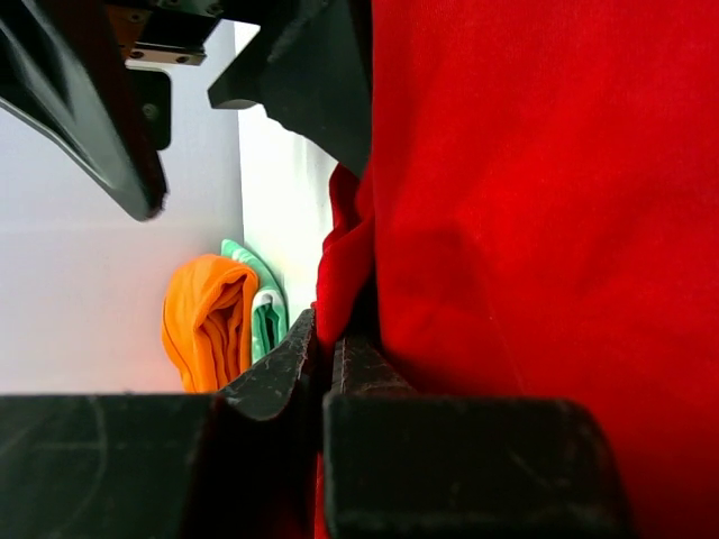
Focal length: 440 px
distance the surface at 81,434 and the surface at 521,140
around 9.3 centimeters
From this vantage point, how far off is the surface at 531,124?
around 9.2 centimeters
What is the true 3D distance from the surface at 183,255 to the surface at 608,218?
around 55.5 centimeters
